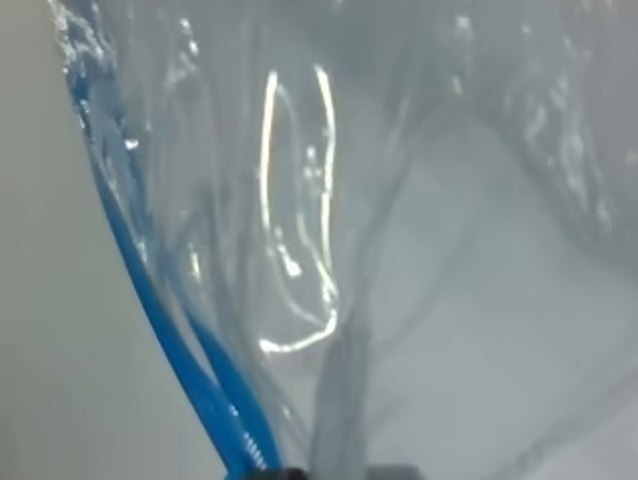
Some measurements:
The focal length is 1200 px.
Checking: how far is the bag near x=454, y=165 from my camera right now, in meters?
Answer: 0.204 m
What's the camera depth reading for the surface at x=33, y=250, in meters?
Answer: 0.372 m
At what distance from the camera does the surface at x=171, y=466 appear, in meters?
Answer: 0.288 m
